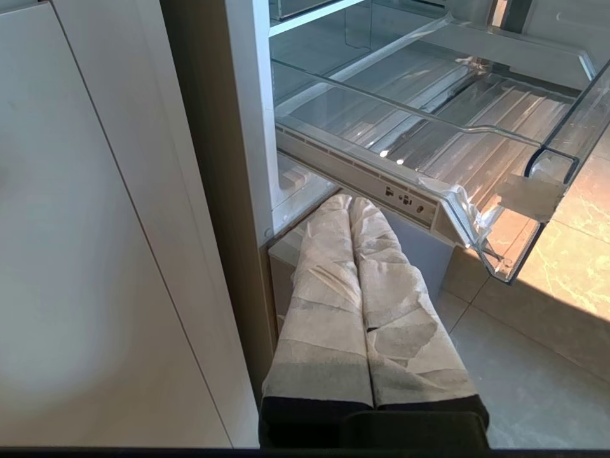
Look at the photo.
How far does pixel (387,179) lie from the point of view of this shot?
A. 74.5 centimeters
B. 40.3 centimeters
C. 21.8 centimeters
B
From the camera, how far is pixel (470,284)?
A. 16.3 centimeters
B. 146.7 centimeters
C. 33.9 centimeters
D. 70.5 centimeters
B
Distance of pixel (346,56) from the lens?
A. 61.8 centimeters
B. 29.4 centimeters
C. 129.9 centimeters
A
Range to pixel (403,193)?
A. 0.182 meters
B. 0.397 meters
B
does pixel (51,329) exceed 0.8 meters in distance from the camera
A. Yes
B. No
B
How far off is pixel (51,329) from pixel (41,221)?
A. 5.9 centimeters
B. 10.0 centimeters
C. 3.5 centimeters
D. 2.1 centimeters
B
